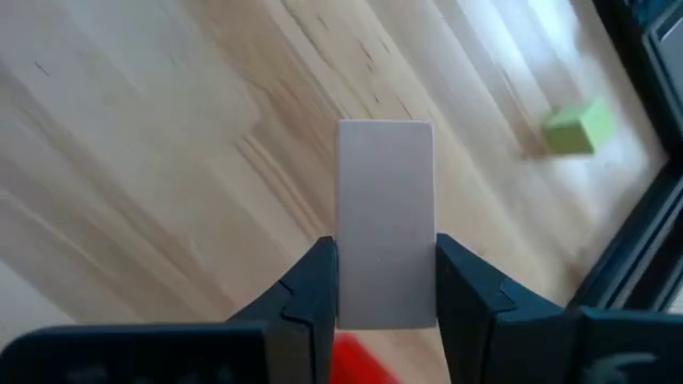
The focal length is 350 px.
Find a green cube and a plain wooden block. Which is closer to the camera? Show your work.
Green cube: pixel (580, 127), depth ~ 24.2 cm
Plain wooden block: pixel (385, 148), depth ~ 10.6 cm
Compare the depths: 10.6 < 24.2
Closer: plain wooden block
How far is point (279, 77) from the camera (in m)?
0.190
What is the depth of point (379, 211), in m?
0.100
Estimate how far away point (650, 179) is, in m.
0.321
